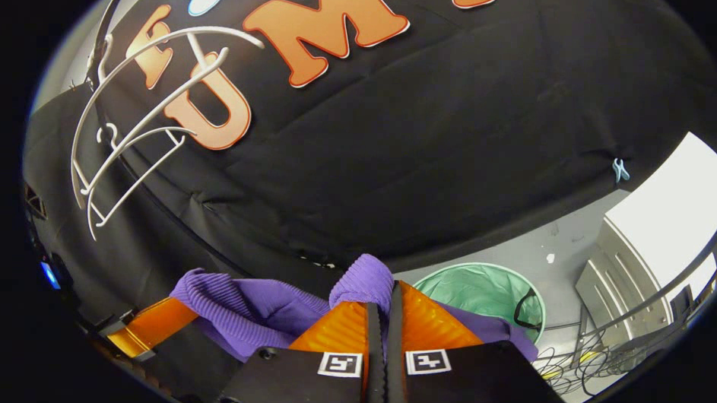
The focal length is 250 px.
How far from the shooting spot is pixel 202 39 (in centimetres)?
43.7

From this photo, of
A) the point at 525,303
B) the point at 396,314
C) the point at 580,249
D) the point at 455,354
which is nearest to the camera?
the point at 455,354

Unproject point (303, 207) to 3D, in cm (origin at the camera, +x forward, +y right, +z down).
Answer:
(89.4, -20.5, 2.9)

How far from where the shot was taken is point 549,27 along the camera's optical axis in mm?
362

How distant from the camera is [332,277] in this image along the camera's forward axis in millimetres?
1193

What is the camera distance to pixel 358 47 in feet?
1.59

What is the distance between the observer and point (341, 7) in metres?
0.41

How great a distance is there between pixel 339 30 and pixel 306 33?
8.4 cm

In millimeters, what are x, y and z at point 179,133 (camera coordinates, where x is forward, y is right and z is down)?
(624, -613, -238)

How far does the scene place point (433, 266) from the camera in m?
1.22

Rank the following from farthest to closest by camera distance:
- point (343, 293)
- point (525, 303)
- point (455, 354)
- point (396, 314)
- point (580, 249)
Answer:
point (580, 249), point (525, 303), point (343, 293), point (396, 314), point (455, 354)

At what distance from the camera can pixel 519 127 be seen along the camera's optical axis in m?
0.61

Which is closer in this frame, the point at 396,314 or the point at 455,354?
the point at 455,354

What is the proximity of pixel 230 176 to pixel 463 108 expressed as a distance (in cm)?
80.1

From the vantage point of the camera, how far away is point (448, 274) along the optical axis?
0.65 meters

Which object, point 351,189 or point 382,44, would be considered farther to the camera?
point 351,189

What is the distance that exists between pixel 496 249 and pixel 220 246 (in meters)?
1.28

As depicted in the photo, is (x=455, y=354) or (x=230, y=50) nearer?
(x=455, y=354)

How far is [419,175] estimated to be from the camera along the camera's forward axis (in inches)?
30.32

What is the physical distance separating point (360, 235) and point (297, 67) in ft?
2.50

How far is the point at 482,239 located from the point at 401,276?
20.44 inches

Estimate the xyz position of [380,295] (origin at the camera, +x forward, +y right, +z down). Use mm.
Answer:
(123, 11, 58)

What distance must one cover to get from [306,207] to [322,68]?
551 mm
